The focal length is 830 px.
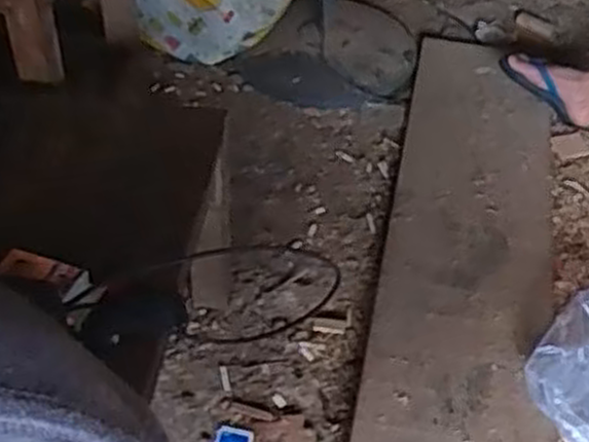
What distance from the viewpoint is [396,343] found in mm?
1212

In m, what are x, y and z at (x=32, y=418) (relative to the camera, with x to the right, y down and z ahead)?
(-0.056, 0.042, 0.188)

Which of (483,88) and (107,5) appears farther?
(483,88)

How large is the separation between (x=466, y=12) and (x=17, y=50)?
110.1 centimetres

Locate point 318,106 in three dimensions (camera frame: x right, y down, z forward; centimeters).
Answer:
(4.7, -22.2, 158.1)

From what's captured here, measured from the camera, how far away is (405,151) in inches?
58.93

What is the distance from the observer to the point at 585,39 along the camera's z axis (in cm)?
181.7

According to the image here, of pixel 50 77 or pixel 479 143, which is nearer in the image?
pixel 50 77

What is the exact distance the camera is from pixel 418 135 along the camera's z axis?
1530 millimetres

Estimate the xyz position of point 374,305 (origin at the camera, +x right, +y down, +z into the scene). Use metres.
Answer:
(0.124, 0.128, 1.273)

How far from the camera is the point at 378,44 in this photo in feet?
5.48

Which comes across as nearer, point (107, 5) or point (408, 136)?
point (107, 5)

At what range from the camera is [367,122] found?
1.57 meters

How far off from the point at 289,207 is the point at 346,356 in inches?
11.63

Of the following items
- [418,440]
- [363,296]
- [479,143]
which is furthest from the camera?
[479,143]

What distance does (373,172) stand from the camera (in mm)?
1487

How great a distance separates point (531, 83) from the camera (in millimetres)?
1579

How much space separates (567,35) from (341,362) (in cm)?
103.6

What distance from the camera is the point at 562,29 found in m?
1.84

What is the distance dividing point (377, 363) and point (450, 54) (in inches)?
30.22

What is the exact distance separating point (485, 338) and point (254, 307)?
352 mm

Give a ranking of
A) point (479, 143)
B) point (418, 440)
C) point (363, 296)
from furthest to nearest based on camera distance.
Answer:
point (479, 143)
point (363, 296)
point (418, 440)

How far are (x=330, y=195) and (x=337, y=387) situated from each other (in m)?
0.36
